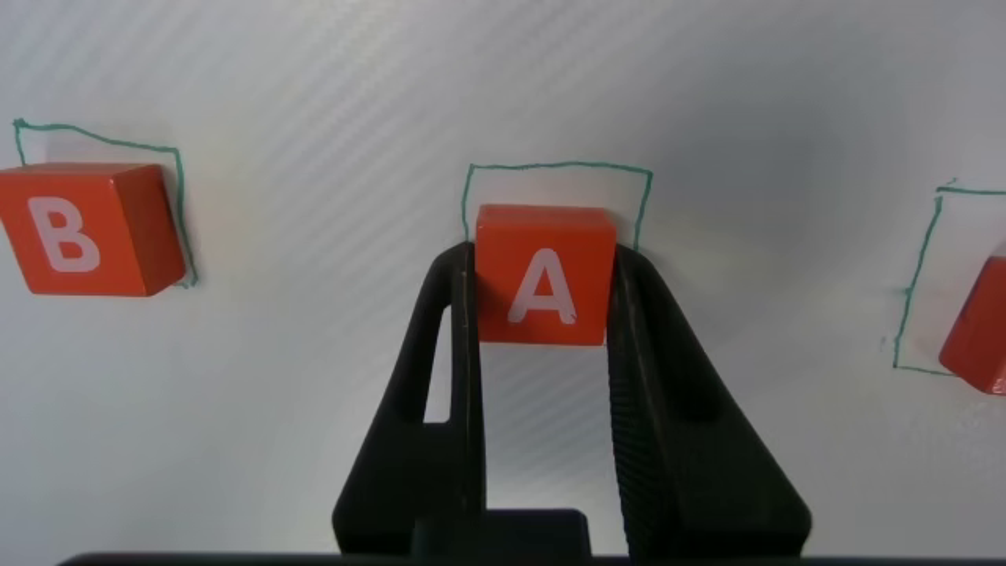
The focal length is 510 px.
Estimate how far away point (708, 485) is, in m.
0.068
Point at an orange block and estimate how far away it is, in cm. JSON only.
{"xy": [543, 244], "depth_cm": 10.6}
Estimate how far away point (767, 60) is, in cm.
10.5
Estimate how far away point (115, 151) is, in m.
0.121
